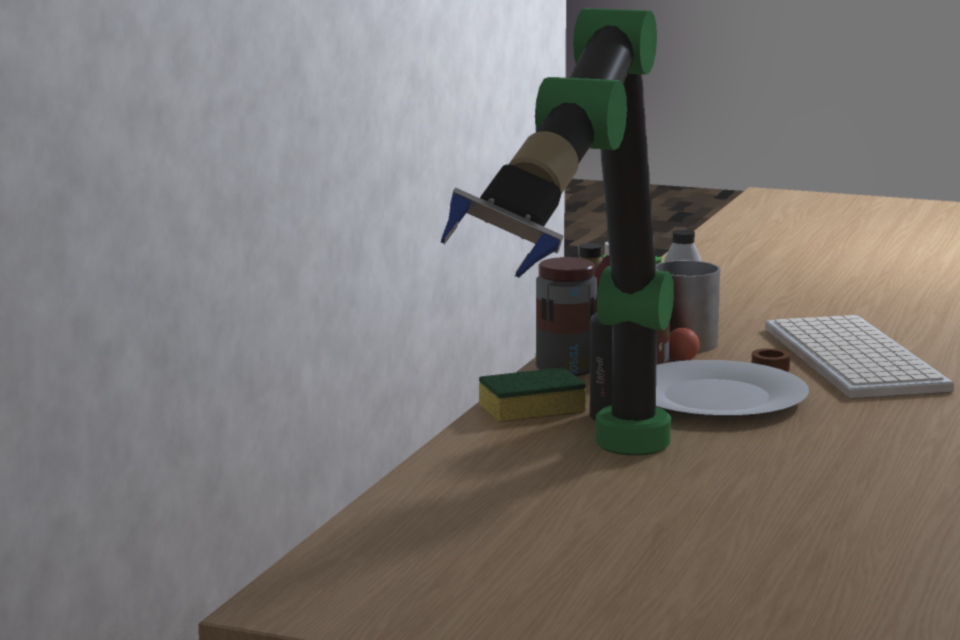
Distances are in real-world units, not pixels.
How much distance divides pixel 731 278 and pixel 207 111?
0.87 m

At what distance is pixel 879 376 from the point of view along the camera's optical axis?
220.4 centimetres

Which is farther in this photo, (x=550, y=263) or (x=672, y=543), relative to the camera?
(x=550, y=263)

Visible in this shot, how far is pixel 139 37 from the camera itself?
2.08m

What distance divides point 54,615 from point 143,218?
1.495 ft

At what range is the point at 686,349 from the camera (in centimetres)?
229.8

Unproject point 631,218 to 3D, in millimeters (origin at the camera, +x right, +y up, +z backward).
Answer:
(155, 104, -1904)

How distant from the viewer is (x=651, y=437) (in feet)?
6.51

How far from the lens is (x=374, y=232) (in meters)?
2.72

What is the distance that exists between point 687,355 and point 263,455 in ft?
1.91

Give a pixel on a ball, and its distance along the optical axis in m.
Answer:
[683, 344], 2.297 m

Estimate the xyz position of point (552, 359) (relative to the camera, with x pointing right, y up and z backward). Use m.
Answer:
(0.088, -0.048, -2.255)

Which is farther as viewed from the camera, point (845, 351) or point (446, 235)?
point (845, 351)

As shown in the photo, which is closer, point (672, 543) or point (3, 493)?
point (672, 543)

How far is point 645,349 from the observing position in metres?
1.98

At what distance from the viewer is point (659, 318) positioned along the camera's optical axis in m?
1.95

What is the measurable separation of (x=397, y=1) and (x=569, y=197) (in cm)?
407.8

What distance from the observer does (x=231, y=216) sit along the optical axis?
231.5 cm
